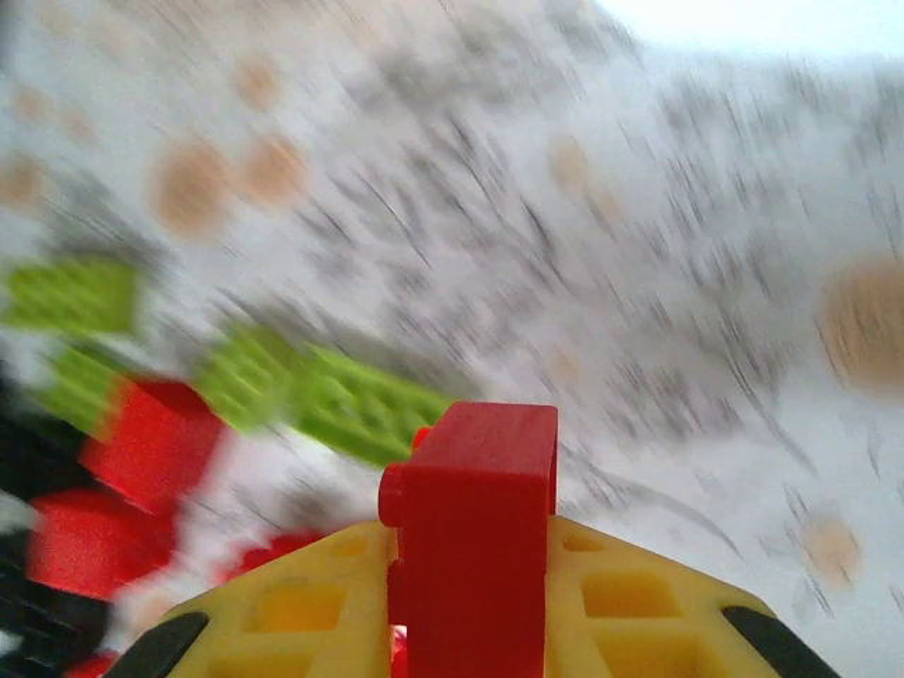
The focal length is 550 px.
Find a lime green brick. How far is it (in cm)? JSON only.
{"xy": [79, 295], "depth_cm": 22.7}
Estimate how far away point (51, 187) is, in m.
0.263
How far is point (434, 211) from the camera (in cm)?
20.0
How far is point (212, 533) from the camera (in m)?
0.227
